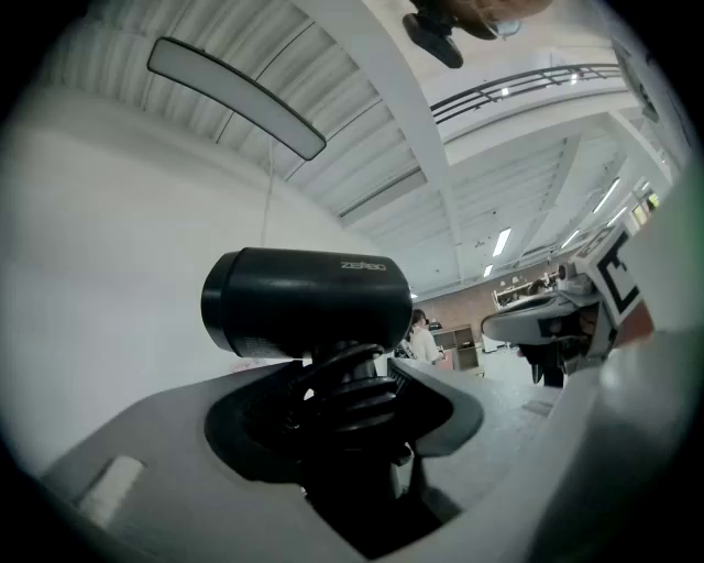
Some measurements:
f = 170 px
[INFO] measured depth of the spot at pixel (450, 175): 1.44 m
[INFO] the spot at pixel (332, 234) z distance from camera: 1.89 m
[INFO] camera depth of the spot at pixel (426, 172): 1.44 m
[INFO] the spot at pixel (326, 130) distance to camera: 1.08 m
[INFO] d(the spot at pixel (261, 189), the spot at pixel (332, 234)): 0.92 m
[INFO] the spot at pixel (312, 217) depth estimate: 1.67 m
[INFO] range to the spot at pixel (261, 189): 1.18 m
